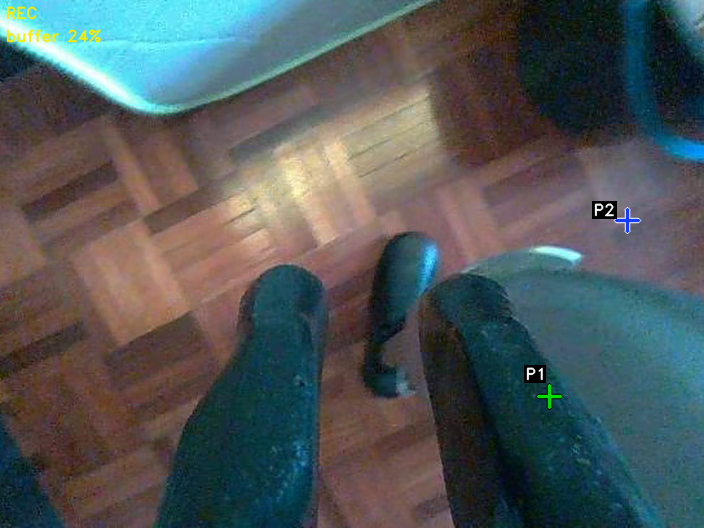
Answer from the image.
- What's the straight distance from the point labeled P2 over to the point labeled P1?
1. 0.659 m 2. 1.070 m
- 1
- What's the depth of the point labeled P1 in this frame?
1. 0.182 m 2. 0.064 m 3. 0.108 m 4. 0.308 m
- 2
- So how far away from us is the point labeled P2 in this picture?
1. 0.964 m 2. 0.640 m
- 2
